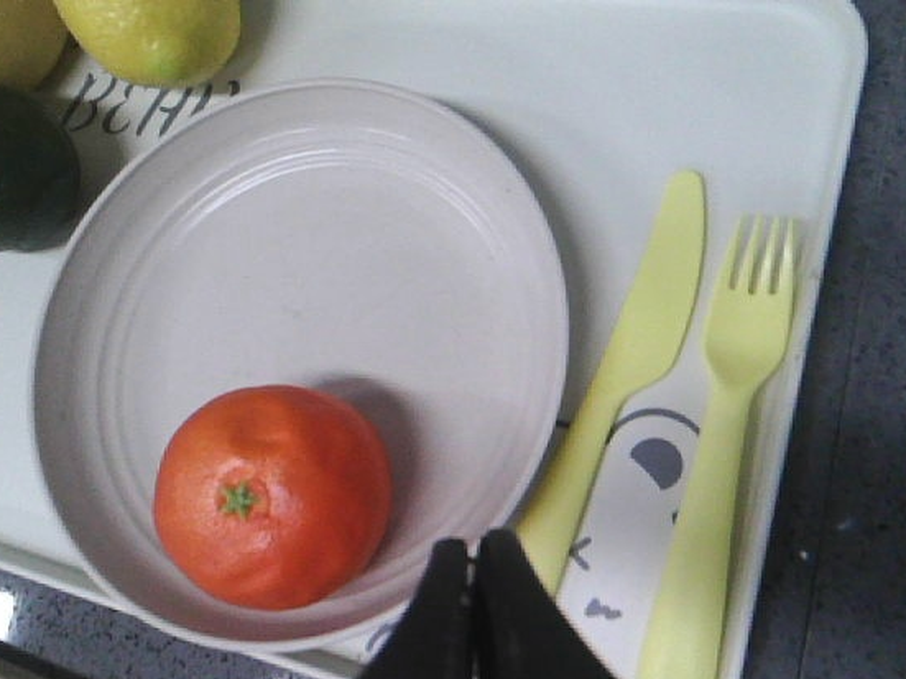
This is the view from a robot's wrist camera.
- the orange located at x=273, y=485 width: 6.9 cm.
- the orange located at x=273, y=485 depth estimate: 22.9 cm.
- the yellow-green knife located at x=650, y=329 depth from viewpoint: 26.7 cm.
